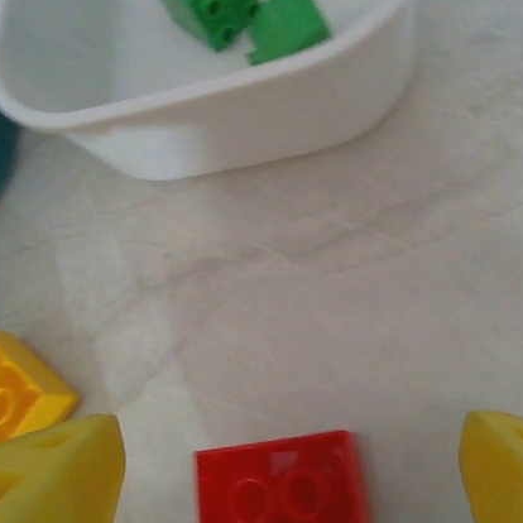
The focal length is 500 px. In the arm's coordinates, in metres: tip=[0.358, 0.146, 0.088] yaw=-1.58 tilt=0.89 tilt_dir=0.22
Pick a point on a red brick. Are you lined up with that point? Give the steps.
Red brick: pixel (281, 493)
Where the gripper would land if lowered vertically: (341, 447)
Gap right in the image ≈ -0.018 m
Gap up in the image ≈ -0.012 m
Image right, in the arm's axes = (cos(yaw), sin(yaw)) = (cos(-1.58), sin(-1.58)) = (-0.009, -1.000)
Image up, in the arm's axes = (-sin(yaw), cos(yaw)) = (1.000, -0.009)
Move = gap right × image right + gap up × image up = -0.018 × (-0.009, -1.000) + (-0.012) × (1.000, -0.009) = (-0.012, 0.018) m
New position = tip + move = (0.358, 0.146) + (-0.012, 0.018) = (0.346, 0.164) m
Distance to move = √((-0.012)² + 0.018²) = 0.022 m
Lined up (within 0.02 m)? 0.022 ≥ 0.02, so no
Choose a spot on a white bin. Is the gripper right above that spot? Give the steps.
White bin: pixel (264, 137)
Where the gripper would land if lowered vertically: (341, 447)
Gap right in the image ≈ -0.021 m
Gap up in the image ≈ 0.104 m
Image right, in the arm's axes = (cos(yaw), sin(yaw)) = (cos(-1.58), sin(-1.58)) = (-0.009, -1.000)
Image up, in the arm's axes = (-sin(yaw), cos(yaw)) = (1.000, -0.009)
Move = gap right × image right + gap up × image up = -0.021 × (-0.009, -1.000) + 0.104 × (1.000, -0.009) = (0.104, 0.020) m
New position = tip + move = (0.358, 0.146) + (0.104, 0.020) = (0.462, 0.166) m
Distance to move = √(0.104² + 0.020²) = 0.106 m
Lined up (within 0.02 m)? 0.106 ≥ 0.02, so no
